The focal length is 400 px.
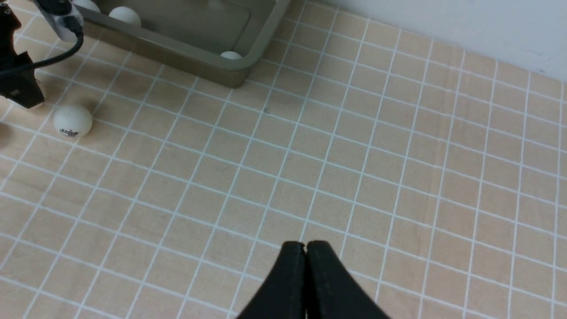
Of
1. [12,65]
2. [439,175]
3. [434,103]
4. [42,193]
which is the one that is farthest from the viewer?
[434,103]

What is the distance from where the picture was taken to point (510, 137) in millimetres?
530

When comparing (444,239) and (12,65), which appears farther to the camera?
(444,239)

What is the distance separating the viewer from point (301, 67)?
1.792ft

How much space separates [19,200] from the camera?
446mm

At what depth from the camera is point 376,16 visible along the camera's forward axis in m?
0.589

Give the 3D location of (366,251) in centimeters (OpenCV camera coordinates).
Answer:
(8.4, 9.6, 45.5)

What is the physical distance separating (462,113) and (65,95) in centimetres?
51.0

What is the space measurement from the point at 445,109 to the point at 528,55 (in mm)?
146

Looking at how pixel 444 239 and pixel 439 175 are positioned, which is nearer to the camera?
pixel 444 239

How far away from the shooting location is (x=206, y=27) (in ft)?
1.836

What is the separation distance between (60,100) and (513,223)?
57.0 cm

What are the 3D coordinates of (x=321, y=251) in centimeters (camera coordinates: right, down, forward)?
(0.8, 2.2, 10.6)

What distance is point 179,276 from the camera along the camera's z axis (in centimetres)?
42.8

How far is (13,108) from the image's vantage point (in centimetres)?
48.8

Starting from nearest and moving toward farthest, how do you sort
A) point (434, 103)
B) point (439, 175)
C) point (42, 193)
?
point (42, 193) < point (439, 175) < point (434, 103)

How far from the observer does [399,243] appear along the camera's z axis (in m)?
0.461

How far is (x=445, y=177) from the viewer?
49.9 cm

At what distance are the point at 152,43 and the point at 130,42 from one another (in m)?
0.077

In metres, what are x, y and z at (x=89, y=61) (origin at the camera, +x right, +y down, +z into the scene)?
(-0.262, -0.136, 0.523)

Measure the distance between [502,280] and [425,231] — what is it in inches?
3.87

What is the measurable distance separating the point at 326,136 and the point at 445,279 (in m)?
0.216

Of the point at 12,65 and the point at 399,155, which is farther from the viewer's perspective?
the point at 399,155
